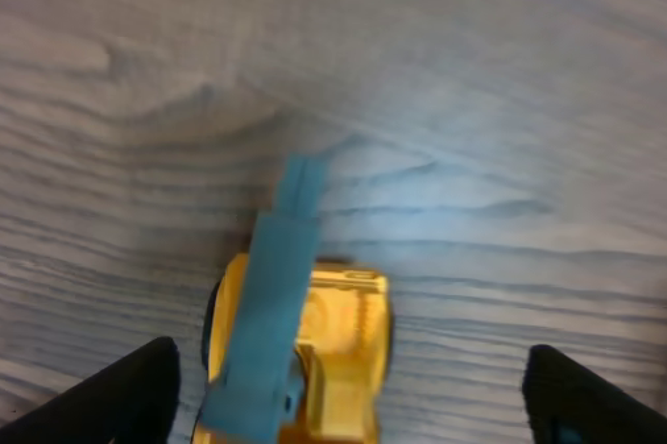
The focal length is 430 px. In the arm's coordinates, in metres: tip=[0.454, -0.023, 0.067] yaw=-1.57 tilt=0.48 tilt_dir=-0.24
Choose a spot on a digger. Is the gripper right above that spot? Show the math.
Digger: pixel (326, 352)
Going straight down, the gripper lands at: (343, 333)
Error right in the picture: about -0.005 m
Error up in the picture: about -0.005 m
Picture right, in the arm's axes = (cos(yaw), sin(yaw)) = (cos(-1.57), sin(-1.57)) = (0.001, -1.000)
Picture up, in the arm's axes = (-sin(yaw), cos(yaw)) = (1.000, 0.001)
Move = error right * picture right + error up * picture up = -0.005 * (0.001, -1.000) + (-0.005) * (1.000, 0.001) = (-0.005, 0.005) m
New position = tip + move = (0.454, -0.023) + (-0.005, 0.005) = (0.449, -0.018) m
Length of the move = sqrt((-0.005)^2 + 0.005^2) = 0.007 m
Lined up (within 0.02 m)? 0.007 < 0.02, so yes
